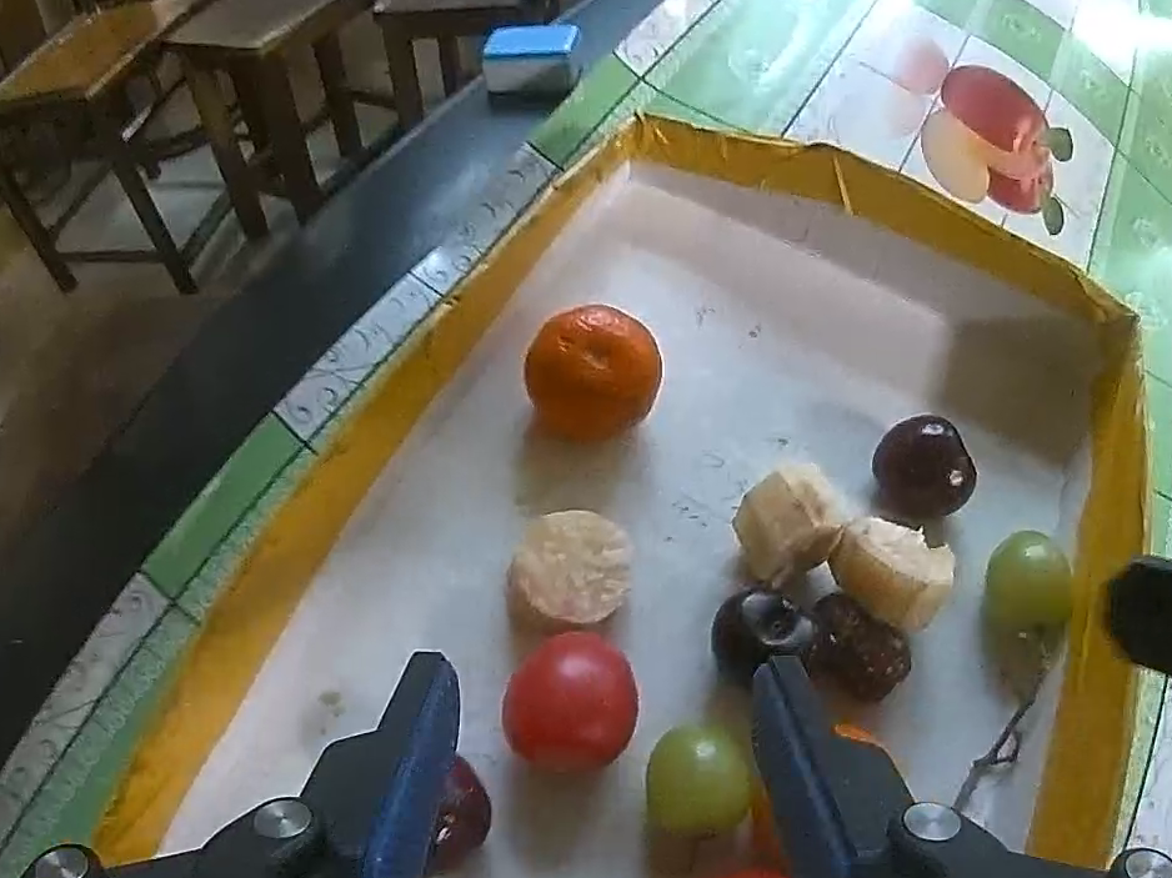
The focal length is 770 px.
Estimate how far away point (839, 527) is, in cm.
18.4
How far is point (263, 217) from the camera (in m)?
1.313
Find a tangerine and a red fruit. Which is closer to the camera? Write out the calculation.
Tangerine: at (594, 356), depth ≈ 19.5 cm
Red fruit: at (572, 695), depth ≈ 16.3 cm
Compare the depths: 16.3 < 19.5
Closer: red fruit
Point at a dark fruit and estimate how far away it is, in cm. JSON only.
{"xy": [926, 475], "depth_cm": 19.8}
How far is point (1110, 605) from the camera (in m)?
0.113
